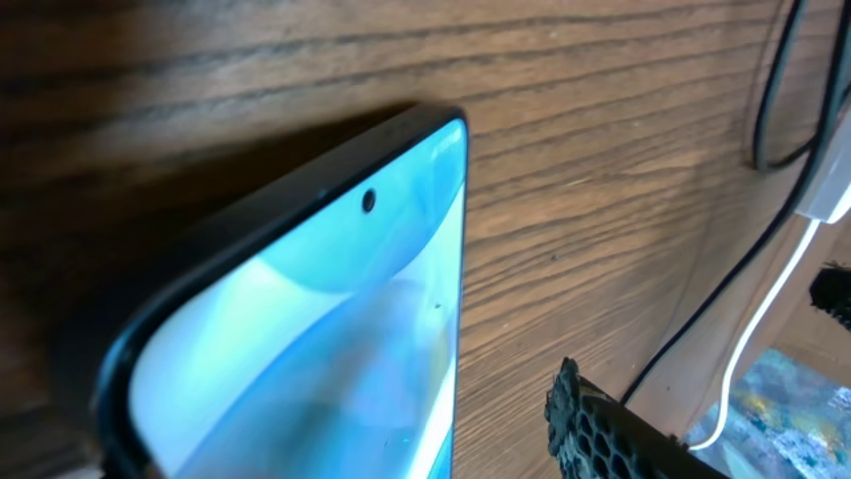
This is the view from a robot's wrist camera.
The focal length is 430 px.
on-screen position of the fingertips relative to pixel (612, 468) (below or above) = above
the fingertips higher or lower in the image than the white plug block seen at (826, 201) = lower
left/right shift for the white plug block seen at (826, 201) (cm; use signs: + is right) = 31.5
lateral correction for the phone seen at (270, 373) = left
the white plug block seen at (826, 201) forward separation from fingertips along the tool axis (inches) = 9.7
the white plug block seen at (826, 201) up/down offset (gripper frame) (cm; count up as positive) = -4.9
